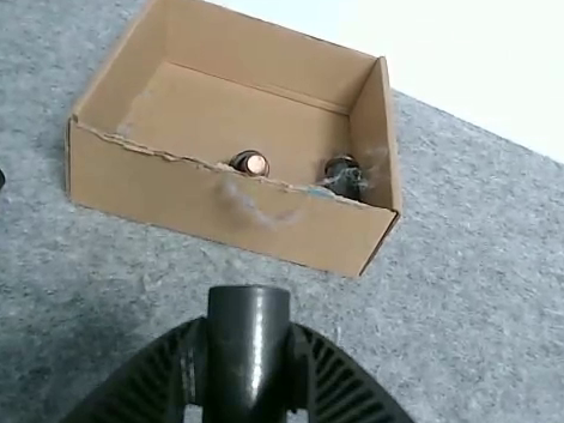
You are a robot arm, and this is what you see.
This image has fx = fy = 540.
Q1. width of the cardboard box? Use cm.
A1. 14.9 centimetres

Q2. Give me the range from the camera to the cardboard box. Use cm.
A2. 36.1 centimetres

